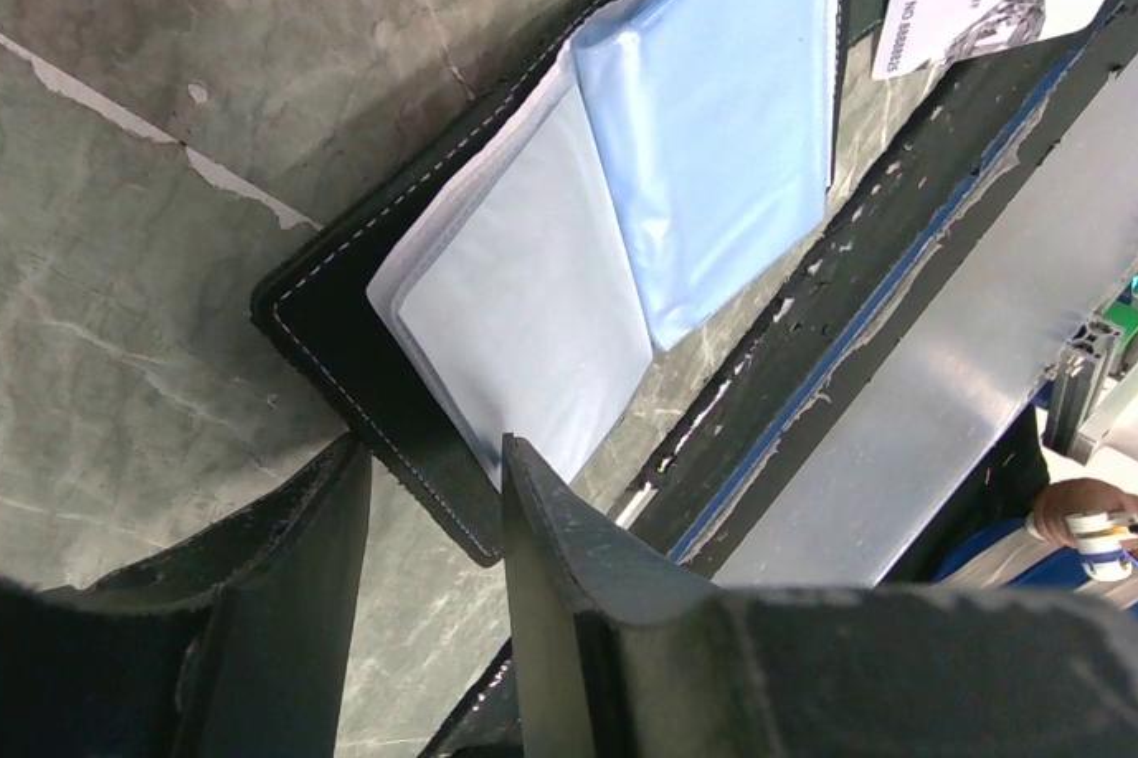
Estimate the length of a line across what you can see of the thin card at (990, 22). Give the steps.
Physical size ≈ 5.5 cm
Opposite edges: (884, 22), (1089, 22)
Size in pixels = 1089 − 884 = 205 px
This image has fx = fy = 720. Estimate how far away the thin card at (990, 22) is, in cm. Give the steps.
Distance from the camera = focal length × physical size / size in pixels = 720 × 5.5 / 205 = 19.3 cm
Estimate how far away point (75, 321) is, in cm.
11.1
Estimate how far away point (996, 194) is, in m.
0.30
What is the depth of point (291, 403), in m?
0.14
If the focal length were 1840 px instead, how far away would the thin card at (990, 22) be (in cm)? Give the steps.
Distance from the camera = focal length × physical size / size in pixels = 1840 × 5.5 / 205 = 49.4 cm
